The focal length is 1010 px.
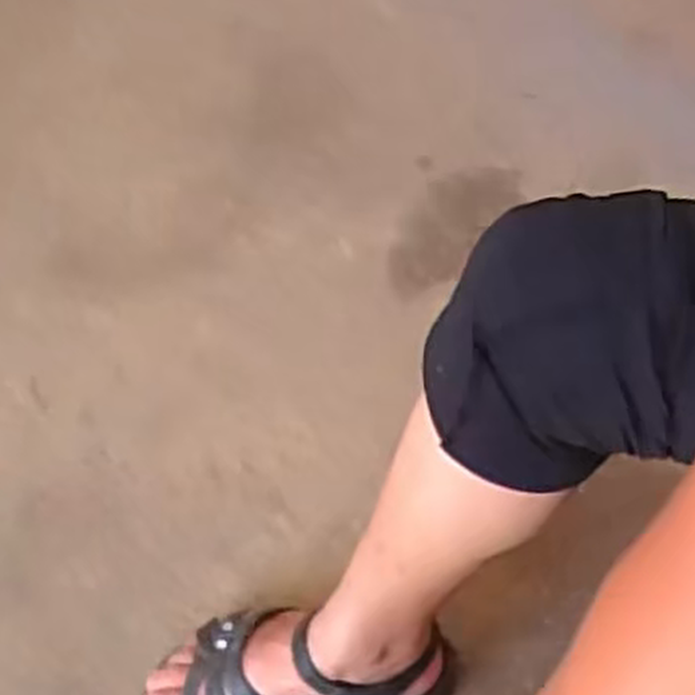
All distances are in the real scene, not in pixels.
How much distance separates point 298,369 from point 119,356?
0.623 ft

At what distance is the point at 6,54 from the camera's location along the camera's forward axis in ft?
4.238

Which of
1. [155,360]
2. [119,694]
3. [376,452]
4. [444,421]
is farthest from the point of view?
[155,360]

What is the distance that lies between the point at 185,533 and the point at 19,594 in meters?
0.142

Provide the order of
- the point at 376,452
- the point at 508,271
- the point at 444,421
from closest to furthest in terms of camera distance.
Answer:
the point at 508,271, the point at 444,421, the point at 376,452

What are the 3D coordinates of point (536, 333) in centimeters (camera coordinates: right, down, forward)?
(9.2, -0.7, 48.5)

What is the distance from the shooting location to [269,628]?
2.599ft

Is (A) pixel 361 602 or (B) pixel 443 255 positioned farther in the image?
(B) pixel 443 255

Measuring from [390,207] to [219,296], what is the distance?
20.5 cm

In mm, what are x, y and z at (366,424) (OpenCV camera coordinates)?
(19, 70, 940)

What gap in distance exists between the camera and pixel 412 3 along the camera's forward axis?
124.3 cm

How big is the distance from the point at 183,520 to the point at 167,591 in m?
0.066

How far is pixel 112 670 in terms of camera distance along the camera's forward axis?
85.2 centimetres

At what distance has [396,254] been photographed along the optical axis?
1056 millimetres

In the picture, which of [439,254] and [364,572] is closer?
[364,572]

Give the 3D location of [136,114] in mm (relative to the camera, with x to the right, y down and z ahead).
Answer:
(-260, -291, 1271)

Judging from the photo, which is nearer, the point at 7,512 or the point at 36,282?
the point at 7,512

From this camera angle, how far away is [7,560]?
92.8cm

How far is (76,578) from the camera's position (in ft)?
2.951

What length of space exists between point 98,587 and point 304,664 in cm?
22.7

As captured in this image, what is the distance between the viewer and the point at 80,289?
1095 mm

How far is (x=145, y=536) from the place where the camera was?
92.2 centimetres

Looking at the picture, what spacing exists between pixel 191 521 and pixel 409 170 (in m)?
0.460
